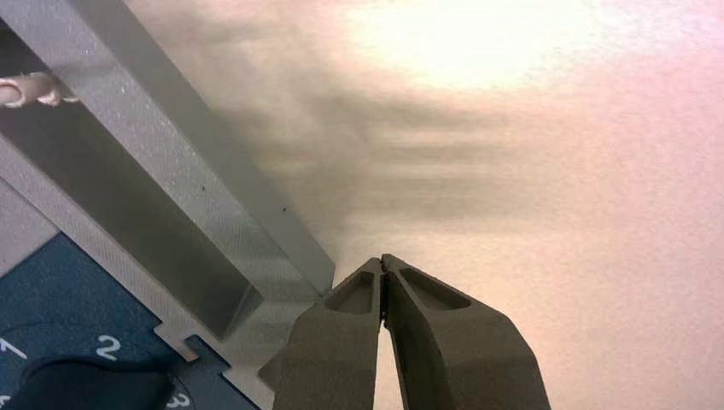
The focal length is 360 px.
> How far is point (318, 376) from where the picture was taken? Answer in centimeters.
7.0 cm
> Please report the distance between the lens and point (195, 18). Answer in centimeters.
15.7 cm
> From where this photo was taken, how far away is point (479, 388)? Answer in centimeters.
7.0 cm
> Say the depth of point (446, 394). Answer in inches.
2.8 in
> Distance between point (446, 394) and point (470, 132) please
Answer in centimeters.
13.0 cm
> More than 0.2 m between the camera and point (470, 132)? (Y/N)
N
